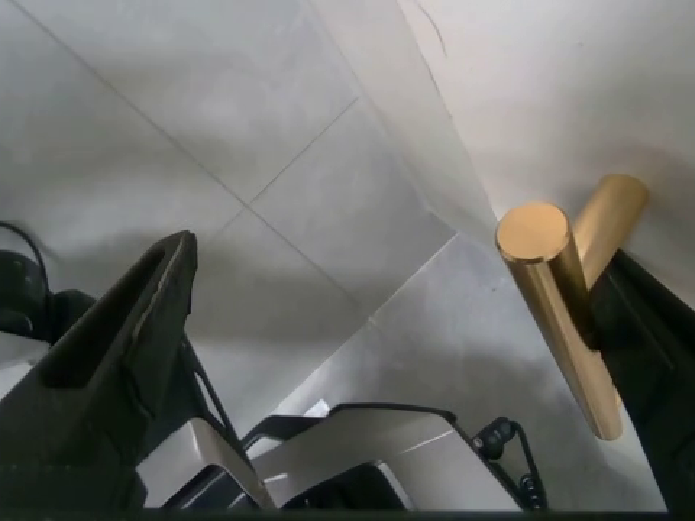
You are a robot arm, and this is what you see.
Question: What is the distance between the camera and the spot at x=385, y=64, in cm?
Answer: around 38.5 cm

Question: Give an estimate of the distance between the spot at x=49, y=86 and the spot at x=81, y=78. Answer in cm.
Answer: around 2.6 cm

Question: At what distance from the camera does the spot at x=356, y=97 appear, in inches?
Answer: around 20.6 in

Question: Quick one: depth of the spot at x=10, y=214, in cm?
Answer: around 45.3 cm

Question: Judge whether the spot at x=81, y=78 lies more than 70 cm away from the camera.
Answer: no

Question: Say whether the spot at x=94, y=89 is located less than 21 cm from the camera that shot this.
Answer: no

